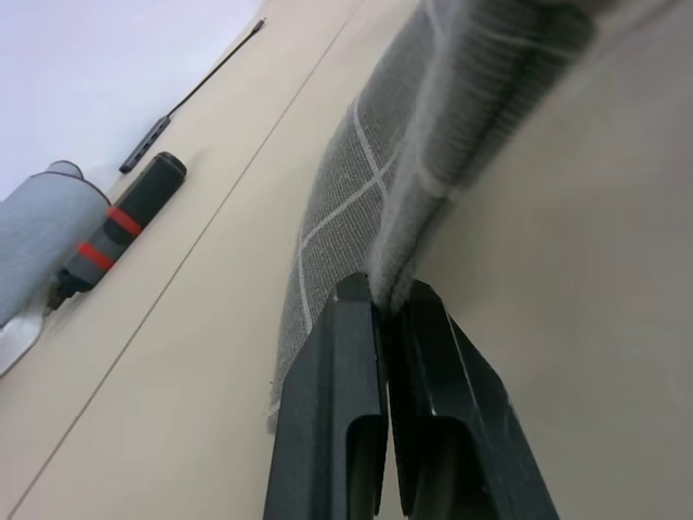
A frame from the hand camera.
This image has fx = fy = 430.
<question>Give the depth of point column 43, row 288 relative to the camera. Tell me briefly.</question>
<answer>Maybe 426 mm.</answer>
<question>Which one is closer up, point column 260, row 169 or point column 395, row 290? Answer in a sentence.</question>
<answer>That would be point column 395, row 290.</answer>
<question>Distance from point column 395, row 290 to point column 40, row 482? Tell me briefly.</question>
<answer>Best guess: 265 mm.</answer>
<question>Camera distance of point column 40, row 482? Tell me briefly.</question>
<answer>233 mm from the camera.</answer>
